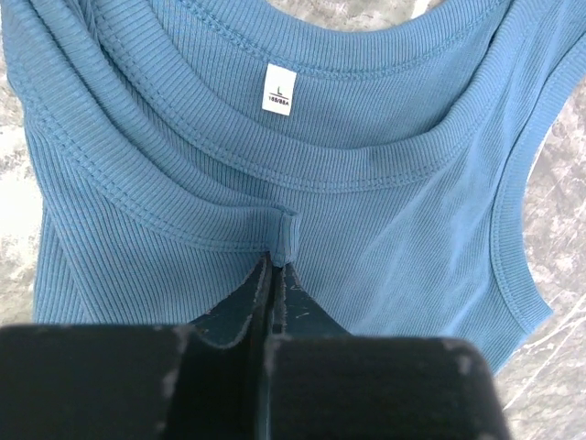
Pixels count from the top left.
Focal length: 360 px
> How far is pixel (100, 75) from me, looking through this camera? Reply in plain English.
I'd say 109mm.
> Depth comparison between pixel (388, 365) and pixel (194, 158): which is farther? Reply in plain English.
Pixel (194, 158), by depth.
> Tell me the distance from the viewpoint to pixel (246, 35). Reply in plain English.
Approximately 123mm.
